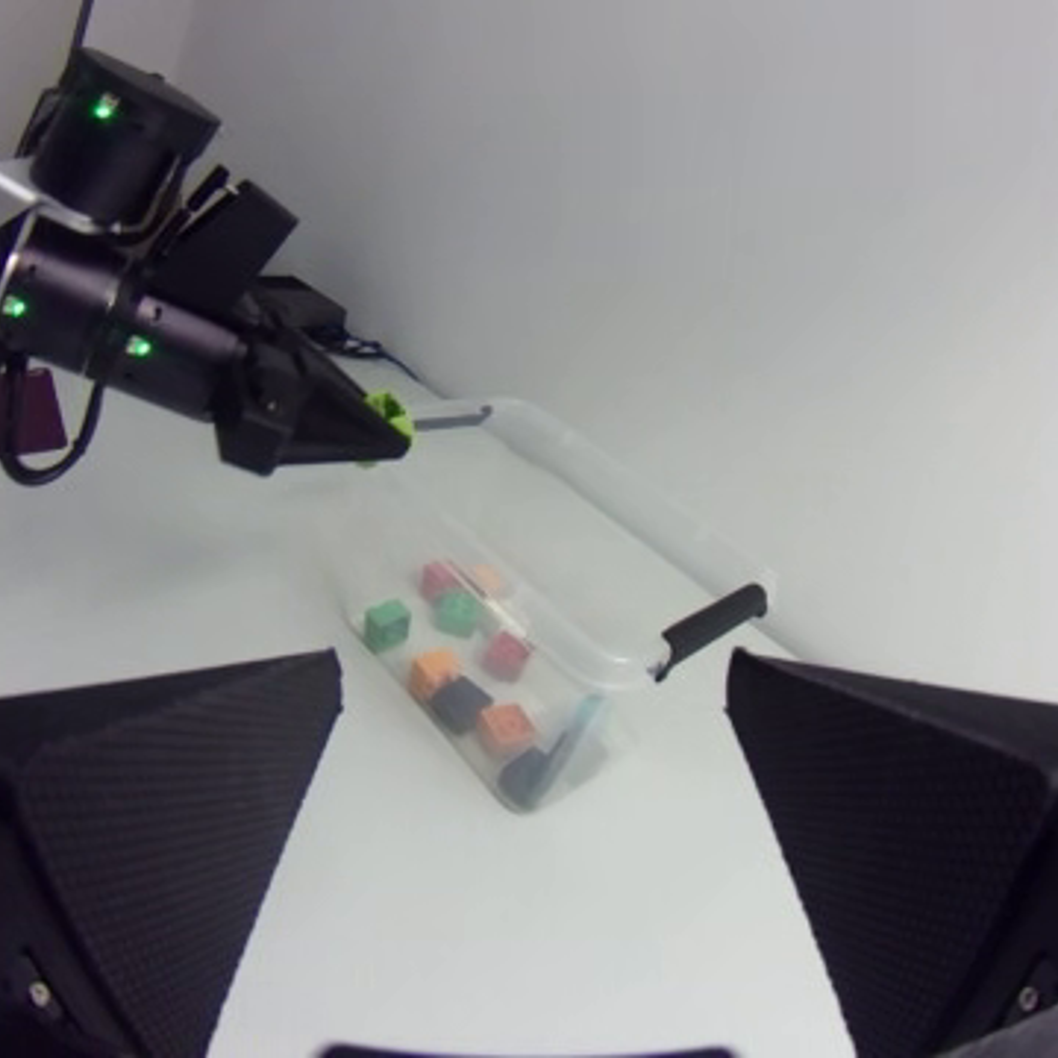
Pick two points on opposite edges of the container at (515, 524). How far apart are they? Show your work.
Actual span ≈ 23.3 cm
Edges: (408, 694), (626, 471)
Span in the image = √((626 − 408)² + (694 − 471)²) = 312 px
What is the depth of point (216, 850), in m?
0.06
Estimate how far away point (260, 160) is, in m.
1.43
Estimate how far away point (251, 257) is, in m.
0.23
